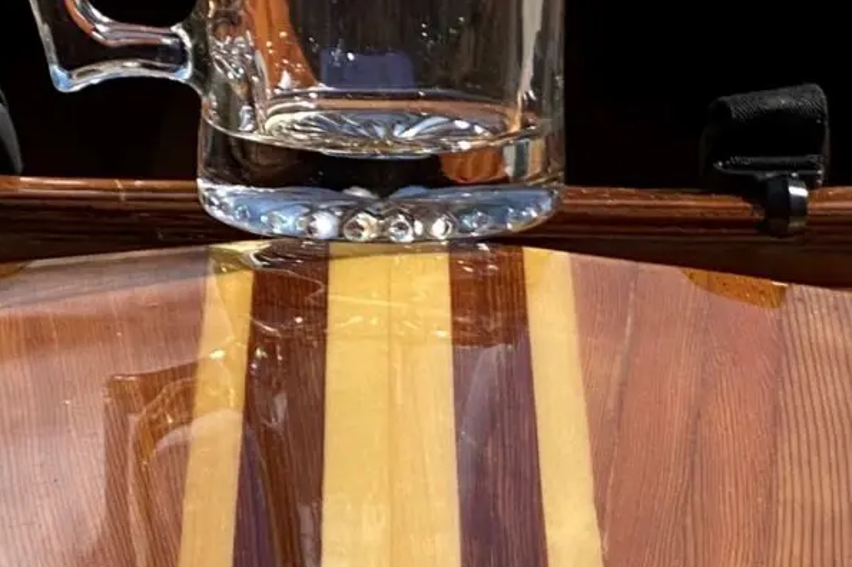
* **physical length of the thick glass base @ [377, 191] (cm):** 8.4
